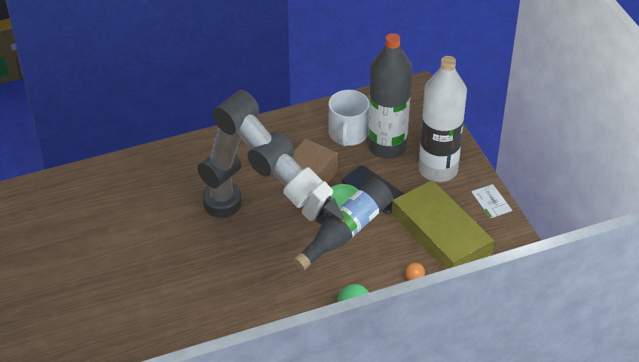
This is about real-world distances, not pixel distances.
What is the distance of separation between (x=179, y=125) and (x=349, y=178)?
4.669ft

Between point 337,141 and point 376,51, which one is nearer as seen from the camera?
point 337,141

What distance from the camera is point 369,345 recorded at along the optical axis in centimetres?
200.6

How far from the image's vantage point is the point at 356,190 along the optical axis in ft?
8.875

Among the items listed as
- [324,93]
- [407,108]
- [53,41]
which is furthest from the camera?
[324,93]

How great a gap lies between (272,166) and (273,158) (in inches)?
0.59

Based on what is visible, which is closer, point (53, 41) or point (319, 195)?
point (319, 195)

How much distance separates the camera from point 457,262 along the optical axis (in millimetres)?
2546

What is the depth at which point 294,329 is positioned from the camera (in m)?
1.901

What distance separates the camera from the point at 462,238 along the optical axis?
2579 mm

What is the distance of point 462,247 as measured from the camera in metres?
2.562

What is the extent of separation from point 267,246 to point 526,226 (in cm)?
54.9

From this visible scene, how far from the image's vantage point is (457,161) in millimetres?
2740

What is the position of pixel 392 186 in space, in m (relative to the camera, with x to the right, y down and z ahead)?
(0.158, 0.012, 2.733)

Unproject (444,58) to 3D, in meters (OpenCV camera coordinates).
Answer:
(0.256, -0.250, 2.564)

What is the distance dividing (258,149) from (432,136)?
0.428 meters

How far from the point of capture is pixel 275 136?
8.062 ft

